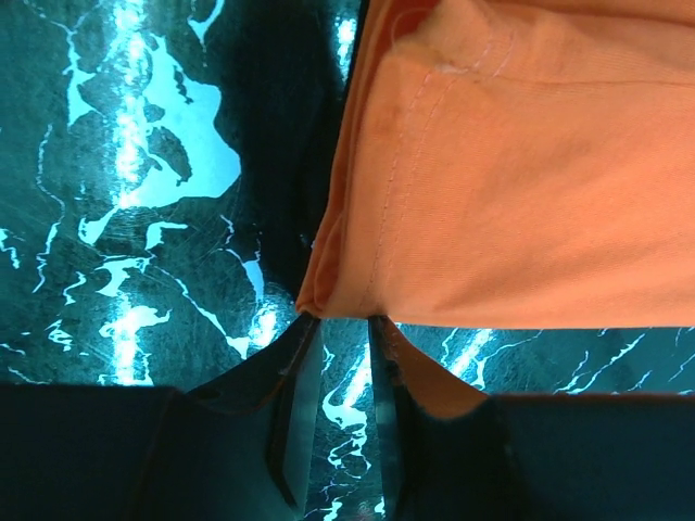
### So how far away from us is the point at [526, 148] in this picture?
4.7 inches

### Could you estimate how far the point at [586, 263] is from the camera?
6.1 inches

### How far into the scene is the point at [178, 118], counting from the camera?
4.0 inches

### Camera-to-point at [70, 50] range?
3.5 inches

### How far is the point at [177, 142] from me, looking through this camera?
4.1 inches

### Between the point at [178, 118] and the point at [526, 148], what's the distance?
3.7 inches

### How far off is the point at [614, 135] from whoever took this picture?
4.8 inches

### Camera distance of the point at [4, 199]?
4.1 inches

